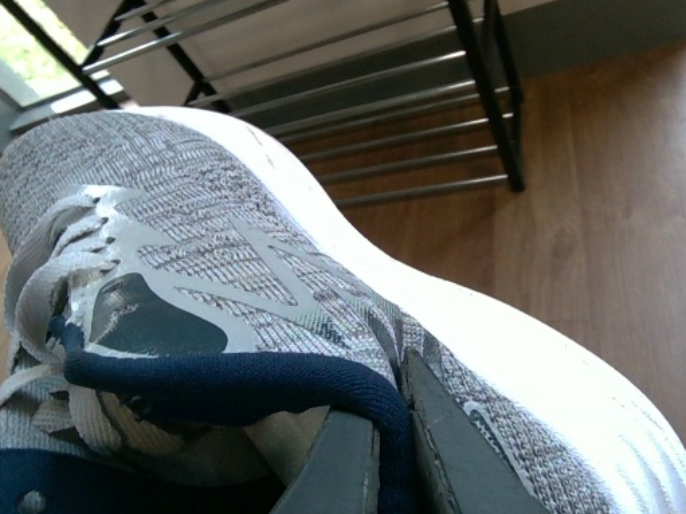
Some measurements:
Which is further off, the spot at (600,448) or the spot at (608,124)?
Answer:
The spot at (608,124).
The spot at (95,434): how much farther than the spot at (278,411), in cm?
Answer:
2.8 cm.
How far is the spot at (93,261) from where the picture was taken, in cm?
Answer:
12.5 cm.
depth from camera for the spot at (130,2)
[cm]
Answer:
78.5 cm.
